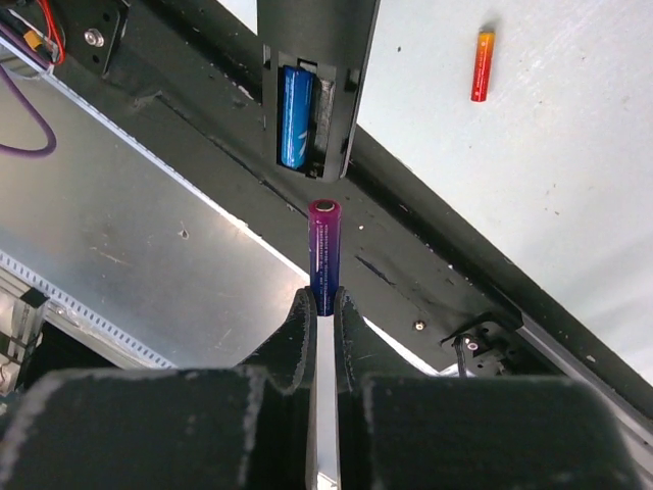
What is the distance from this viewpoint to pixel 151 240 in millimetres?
467

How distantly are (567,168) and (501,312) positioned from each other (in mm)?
157

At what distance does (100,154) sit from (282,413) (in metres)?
0.45

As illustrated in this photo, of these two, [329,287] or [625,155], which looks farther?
[625,155]

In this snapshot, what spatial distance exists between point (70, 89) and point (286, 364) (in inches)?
16.08

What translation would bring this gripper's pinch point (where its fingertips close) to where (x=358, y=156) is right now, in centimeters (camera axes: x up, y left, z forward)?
(9.4, -2.5, 19.1)

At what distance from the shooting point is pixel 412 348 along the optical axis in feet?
1.47

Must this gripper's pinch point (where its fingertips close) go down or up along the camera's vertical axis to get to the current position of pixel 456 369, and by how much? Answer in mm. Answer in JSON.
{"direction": "down", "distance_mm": 120}

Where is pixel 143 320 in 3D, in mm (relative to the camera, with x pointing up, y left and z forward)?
(-106, 275, 581)

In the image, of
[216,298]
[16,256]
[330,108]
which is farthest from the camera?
[16,256]

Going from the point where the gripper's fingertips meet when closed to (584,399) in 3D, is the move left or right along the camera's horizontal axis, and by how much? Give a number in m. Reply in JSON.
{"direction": "right", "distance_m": 0.022}

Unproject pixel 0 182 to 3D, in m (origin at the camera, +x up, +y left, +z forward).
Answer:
(0.081, 0.407, 0.487)

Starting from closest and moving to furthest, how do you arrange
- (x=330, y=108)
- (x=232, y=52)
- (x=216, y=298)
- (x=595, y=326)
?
(x=330, y=108)
(x=232, y=52)
(x=595, y=326)
(x=216, y=298)

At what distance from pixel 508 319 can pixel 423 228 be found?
5.12 inches

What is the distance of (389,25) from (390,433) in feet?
0.95

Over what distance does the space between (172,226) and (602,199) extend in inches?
16.04

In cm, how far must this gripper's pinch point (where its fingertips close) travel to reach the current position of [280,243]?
26.6

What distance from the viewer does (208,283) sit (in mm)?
485

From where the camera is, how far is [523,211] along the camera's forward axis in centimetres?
32.2

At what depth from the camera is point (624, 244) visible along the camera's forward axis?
315 millimetres

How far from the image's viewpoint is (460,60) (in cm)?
26.9

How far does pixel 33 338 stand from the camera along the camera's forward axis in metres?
0.71

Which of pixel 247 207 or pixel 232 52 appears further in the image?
pixel 247 207

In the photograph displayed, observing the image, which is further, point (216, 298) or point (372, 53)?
point (216, 298)

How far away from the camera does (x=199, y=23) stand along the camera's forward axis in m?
0.31

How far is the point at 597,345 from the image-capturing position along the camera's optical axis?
38.9cm

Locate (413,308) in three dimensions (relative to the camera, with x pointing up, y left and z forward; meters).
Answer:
(-0.063, -0.086, 0.413)
